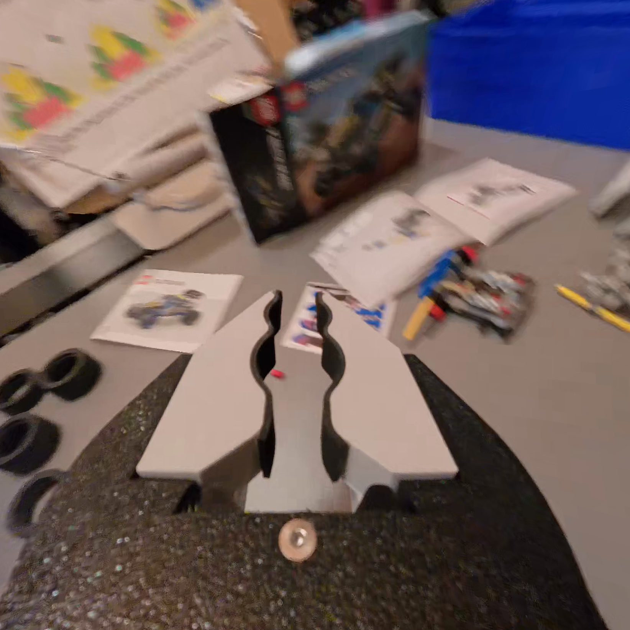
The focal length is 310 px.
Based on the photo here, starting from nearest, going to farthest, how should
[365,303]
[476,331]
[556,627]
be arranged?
[556,627]
[476,331]
[365,303]

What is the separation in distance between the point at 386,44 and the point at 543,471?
38.3 centimetres

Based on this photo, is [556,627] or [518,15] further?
[518,15]

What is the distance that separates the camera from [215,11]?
13.12 inches

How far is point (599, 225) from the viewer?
307mm

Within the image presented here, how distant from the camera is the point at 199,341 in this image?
0.937 feet

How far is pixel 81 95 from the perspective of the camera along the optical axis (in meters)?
0.285

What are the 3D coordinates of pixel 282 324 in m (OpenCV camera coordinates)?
(-0.031, 0.011, 0.287)

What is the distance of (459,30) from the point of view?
0.475m

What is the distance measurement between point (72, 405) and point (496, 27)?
0.776m

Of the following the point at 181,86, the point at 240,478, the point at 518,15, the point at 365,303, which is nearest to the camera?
the point at 240,478

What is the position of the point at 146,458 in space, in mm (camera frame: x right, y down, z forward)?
(-36, 31, 63)

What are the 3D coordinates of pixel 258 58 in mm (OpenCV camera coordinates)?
(-65, -286, 359)

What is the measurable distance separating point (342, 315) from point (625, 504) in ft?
0.633

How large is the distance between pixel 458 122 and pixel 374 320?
0.396 meters

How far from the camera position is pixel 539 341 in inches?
9.38

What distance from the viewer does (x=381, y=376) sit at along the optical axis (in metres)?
0.089

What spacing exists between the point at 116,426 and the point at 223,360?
0.032 metres

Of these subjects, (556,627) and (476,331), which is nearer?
(556,627)

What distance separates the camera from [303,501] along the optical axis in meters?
0.189

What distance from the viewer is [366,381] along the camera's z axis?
8.6cm
